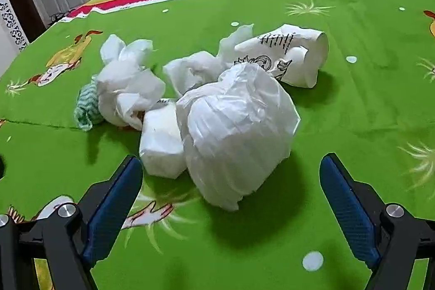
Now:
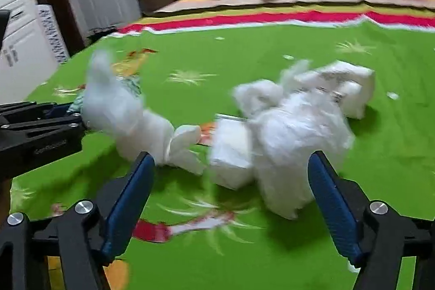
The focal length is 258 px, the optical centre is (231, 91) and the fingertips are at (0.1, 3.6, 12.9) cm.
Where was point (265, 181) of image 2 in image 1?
[194, 172]
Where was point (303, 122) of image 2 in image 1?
[235, 105]
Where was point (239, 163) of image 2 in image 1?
[174, 149]
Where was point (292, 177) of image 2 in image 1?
[222, 167]
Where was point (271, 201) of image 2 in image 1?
[203, 192]
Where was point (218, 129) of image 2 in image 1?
[148, 113]
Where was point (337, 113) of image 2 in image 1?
[279, 92]
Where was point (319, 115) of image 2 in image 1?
[257, 95]
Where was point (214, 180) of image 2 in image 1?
[149, 171]
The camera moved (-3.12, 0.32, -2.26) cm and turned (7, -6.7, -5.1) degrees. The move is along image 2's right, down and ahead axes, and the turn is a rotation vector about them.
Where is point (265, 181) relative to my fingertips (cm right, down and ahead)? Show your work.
In image 1: (194, 172)
Lens distortion: too large to triangulate
Depth by eye: about 15.5 cm
Right of the camera: about 2.1 cm
Down from the camera: about 5.7 cm
From the fingertips = (right, down, depth) - fingertips = (2.1, 5.7, 15.5) - (0.1, 3.6, 12.9) = (2.0, 2.1, 2.6) cm
Between the fingers? no
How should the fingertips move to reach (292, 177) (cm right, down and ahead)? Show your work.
In image 1: (222, 167)
Lens distortion: too large to triangulate
Depth by eye: about 14.3 cm
Right of the camera: about 3.6 cm
Down from the camera: about 5.1 cm
From the fingertips = (right, down, depth) - fingertips = (3.6, 5.1, 14.3) - (0.1, 3.6, 12.9) = (3.5, 1.5, 1.4) cm
Between the fingers? maybe
